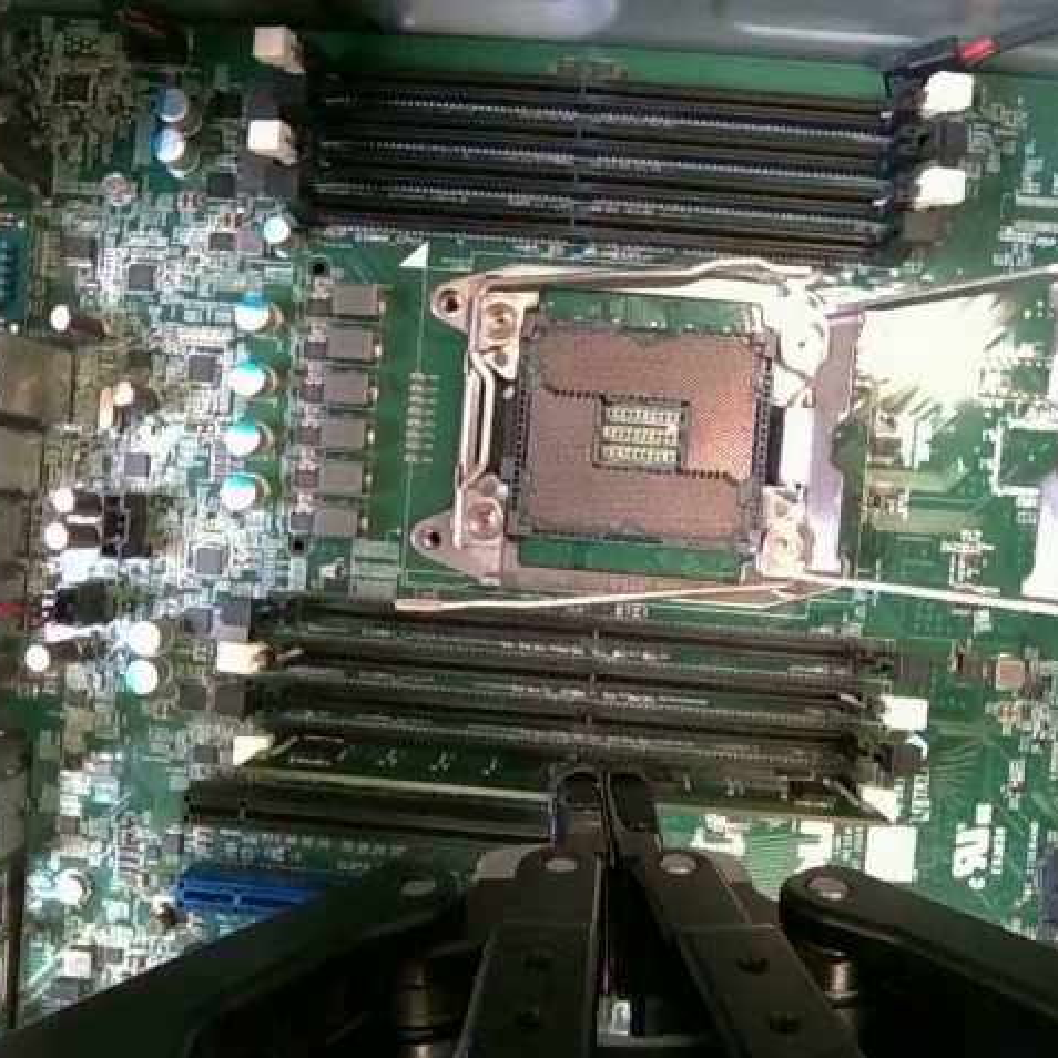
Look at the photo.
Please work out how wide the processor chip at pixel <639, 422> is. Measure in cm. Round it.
about 6 cm

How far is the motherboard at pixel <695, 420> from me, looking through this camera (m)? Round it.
about 0.20 m

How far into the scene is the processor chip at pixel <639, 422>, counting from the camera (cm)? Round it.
about 21 cm

